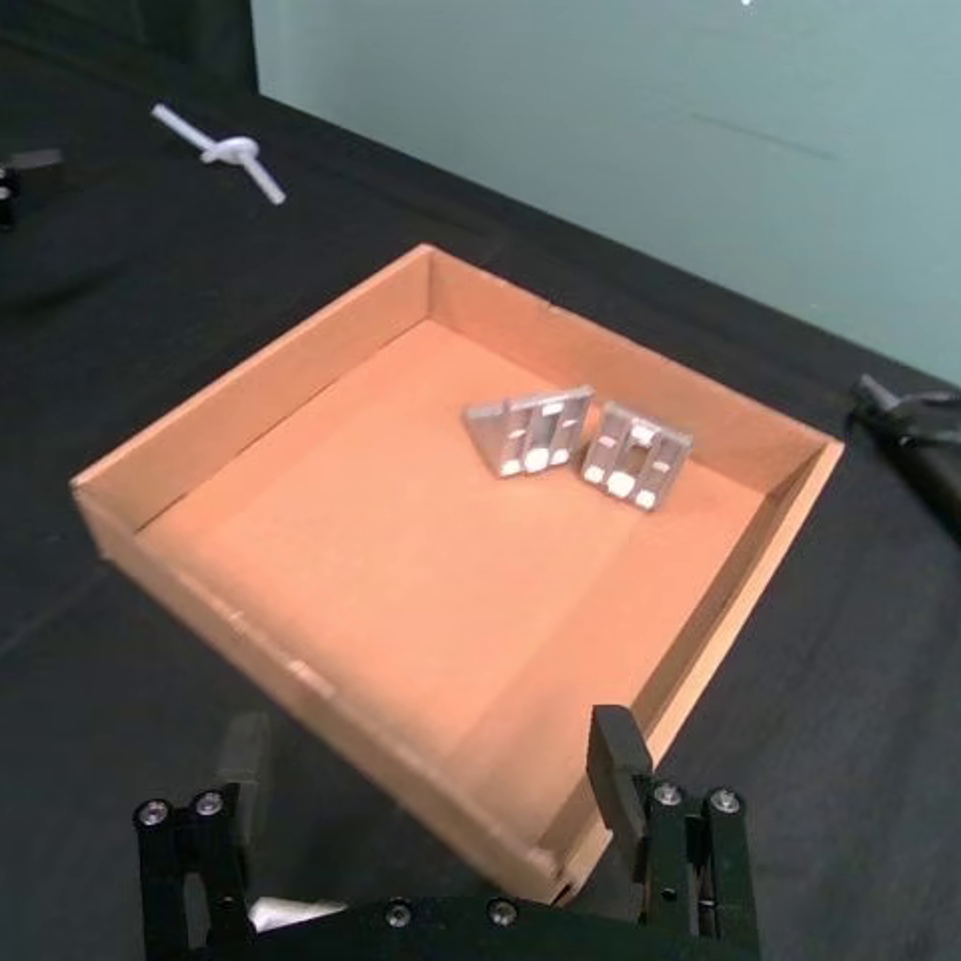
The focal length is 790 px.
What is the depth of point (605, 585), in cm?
29.7
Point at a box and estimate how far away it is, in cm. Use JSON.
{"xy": [441, 611], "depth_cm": 28.7}
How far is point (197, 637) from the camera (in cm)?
27.9
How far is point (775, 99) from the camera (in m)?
0.616
